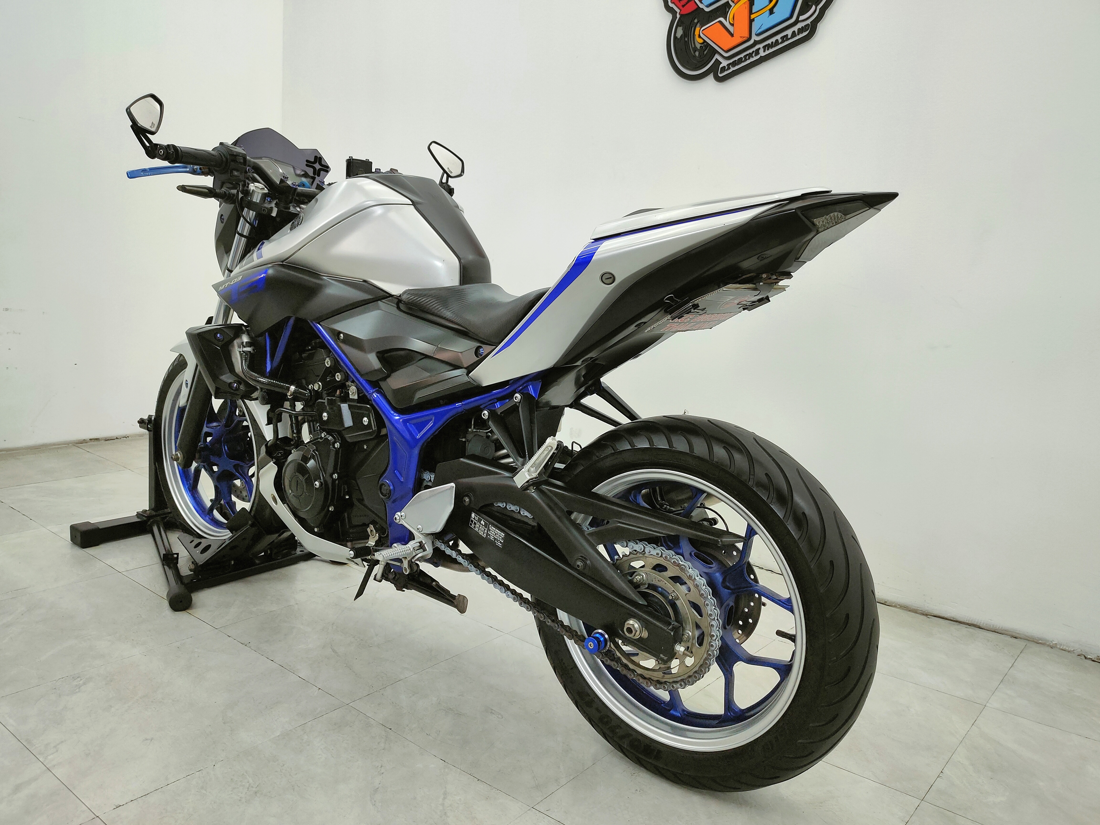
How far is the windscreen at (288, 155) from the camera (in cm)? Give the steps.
Endpoints: (239, 136), (326, 176)
True size ~ 22.2 cm
Size in the image = sqrt((326 - 239)**2 + (176 - 136)**2) = 96 px
Focal length ~ 1020 px
Distance = focal length * true size / size in the image = 1020 * 22.2 / 96 = 235.9 cm
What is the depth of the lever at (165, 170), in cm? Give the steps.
Endpoints: (126, 172), (202, 169)
True size ~ 15.5 cm
Size in the image = sqrt((202 - 126)**2 + (172 - 169)**2) = 76 px
Distance = focal length * true size / size in the image = 1020 * 15.5 / 76 = 208.0 cm
